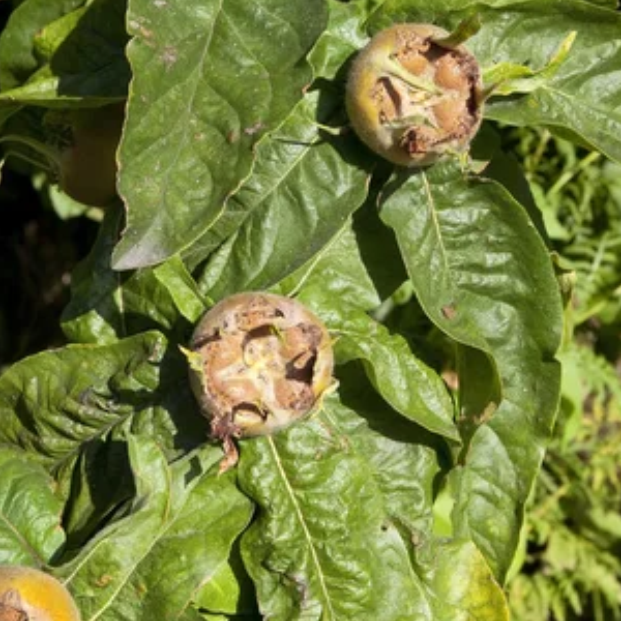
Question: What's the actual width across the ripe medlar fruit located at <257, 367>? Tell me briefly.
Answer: roughly 1.4 inches

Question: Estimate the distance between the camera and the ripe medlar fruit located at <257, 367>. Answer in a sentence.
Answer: I'd estimate 20.1 inches.

